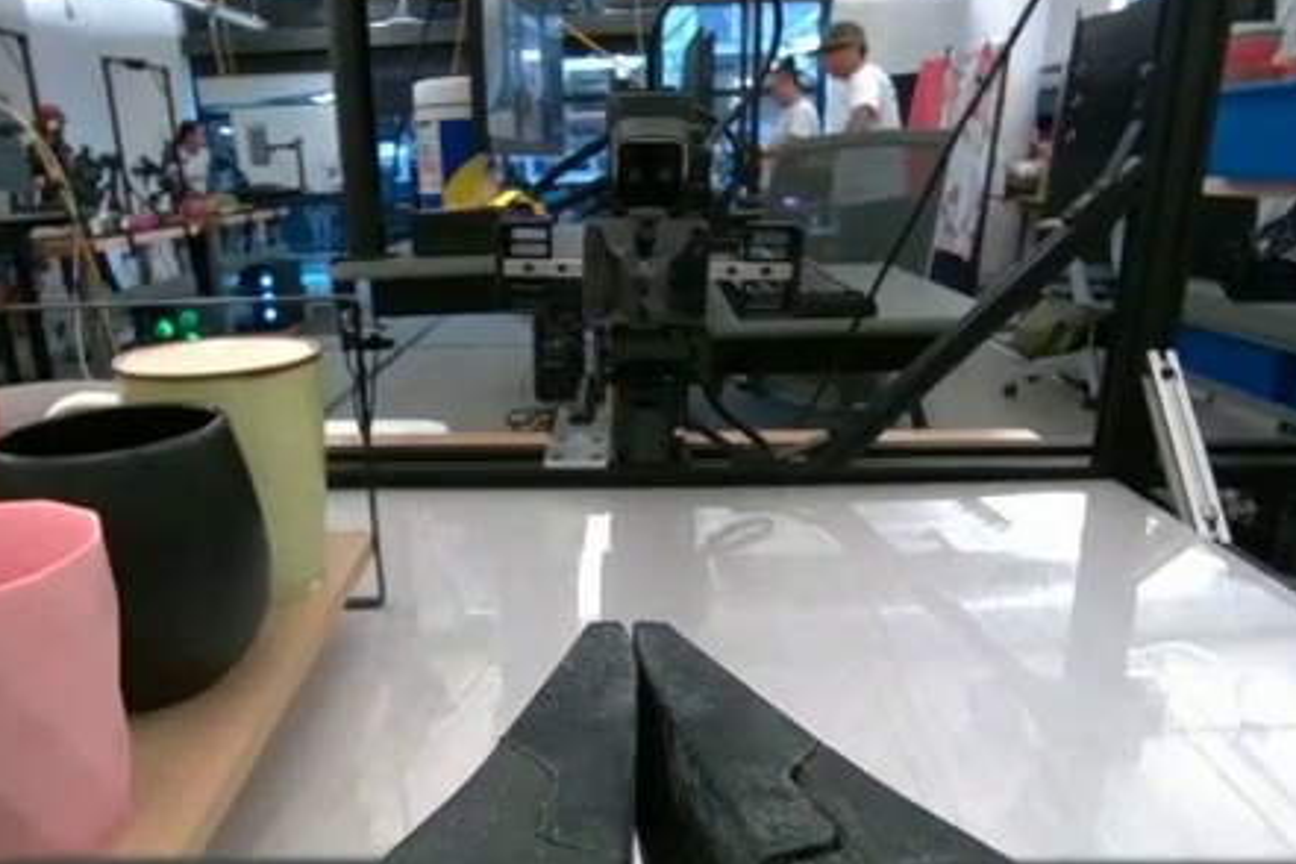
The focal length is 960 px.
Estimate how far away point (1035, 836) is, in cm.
35.5
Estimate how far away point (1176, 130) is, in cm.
63.4
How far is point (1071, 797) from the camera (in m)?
0.376
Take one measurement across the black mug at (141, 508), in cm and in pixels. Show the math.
Real span ~ 12.2 cm
Opposite edges: (81, 413), (237, 658)
Span in the image = sqrt((237 - 81)**2 + (658 - 413)**2) = 290 px
